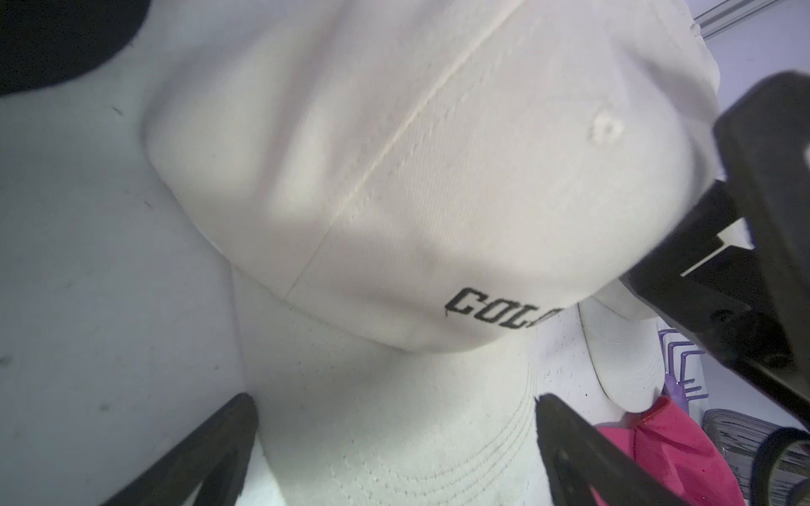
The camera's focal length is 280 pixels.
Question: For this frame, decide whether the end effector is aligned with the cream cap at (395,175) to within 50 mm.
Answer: nope

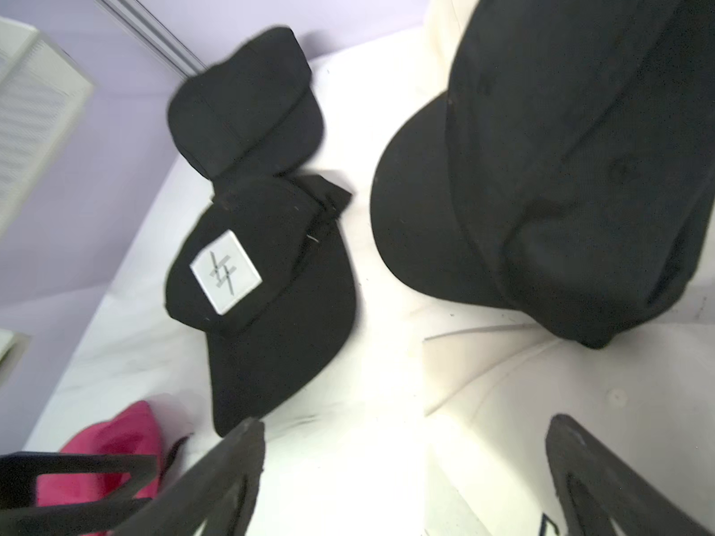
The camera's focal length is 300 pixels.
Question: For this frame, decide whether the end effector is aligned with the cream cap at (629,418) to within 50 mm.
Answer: nope

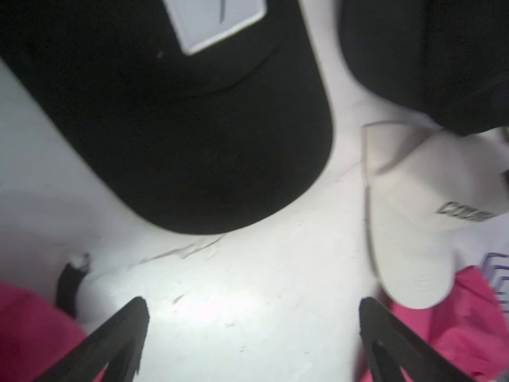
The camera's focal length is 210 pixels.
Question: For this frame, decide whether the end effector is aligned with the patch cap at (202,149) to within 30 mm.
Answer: nope

